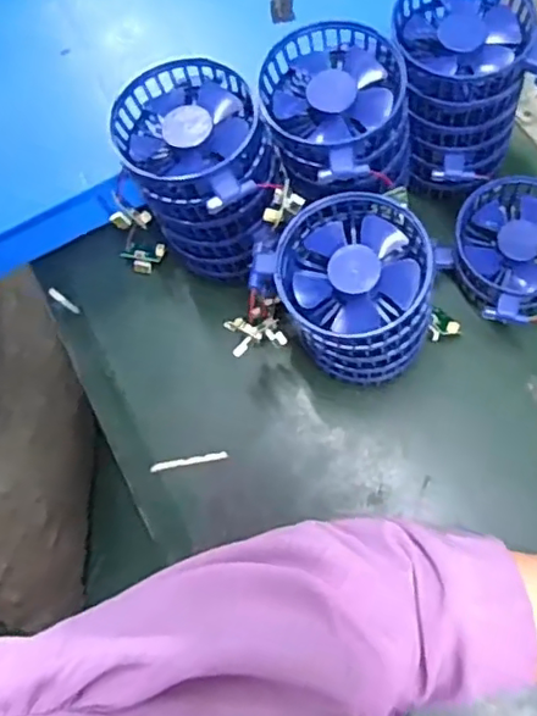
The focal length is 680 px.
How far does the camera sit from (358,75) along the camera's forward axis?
0.397 m

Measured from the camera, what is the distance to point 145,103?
1.382 ft

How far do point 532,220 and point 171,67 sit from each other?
0.265m

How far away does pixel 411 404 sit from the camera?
492 mm

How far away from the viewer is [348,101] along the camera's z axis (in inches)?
15.72

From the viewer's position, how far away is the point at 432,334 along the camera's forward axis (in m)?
0.487

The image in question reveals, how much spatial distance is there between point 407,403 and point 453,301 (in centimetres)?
8.5

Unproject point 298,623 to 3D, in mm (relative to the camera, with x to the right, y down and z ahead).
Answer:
(15, 105, 286)

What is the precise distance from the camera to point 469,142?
17.49 inches

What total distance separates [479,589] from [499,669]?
0.043 m

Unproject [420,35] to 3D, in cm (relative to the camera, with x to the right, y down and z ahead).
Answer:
(9.8, -20.6, 40.7)

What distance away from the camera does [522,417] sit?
18.52 inches

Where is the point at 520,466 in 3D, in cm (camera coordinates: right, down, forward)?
(17.8, 7.4, 46.6)

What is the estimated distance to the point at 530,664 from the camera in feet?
1.163

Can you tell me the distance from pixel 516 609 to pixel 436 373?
0.594 ft

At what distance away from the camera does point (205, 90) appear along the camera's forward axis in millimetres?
424
